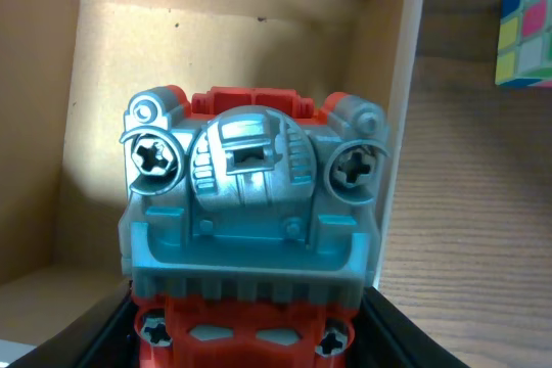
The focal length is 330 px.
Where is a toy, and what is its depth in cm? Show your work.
Location: (248, 226)
Opposite edges: (118, 225), (379, 233)
Apparent size = √((379 − 118)² + (233 − 225)²) = 261 px
Actual size ≈ 5.6 cm
Distance = focal length × actual size ÷ apparent size = 330 × 5.6 ÷ 261 = 7.1 cm
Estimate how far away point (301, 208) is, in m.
0.073
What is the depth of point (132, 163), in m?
0.072
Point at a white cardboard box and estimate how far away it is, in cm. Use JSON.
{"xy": [46, 61], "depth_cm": 19.1}
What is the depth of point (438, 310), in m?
0.212
